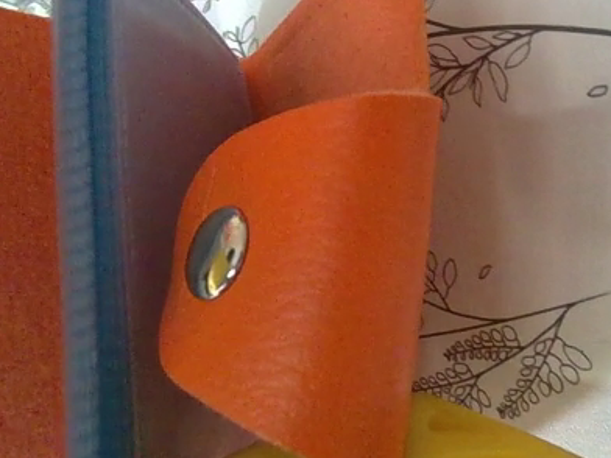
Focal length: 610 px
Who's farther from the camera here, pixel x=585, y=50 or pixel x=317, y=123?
pixel x=585, y=50
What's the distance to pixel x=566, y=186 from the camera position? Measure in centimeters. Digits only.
8.9
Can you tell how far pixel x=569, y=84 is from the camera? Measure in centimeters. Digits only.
8.7
